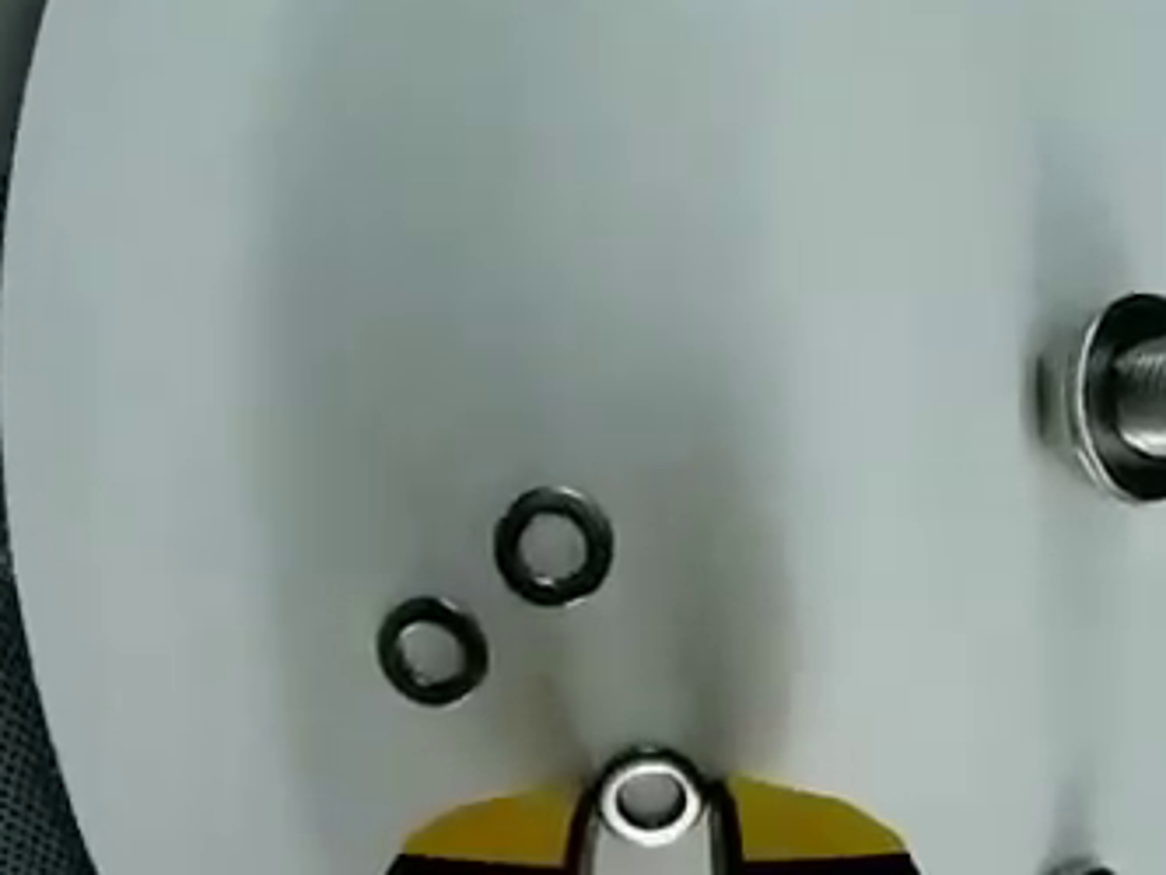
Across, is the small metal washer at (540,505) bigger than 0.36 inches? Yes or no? Yes
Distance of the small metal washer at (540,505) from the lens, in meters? 0.12
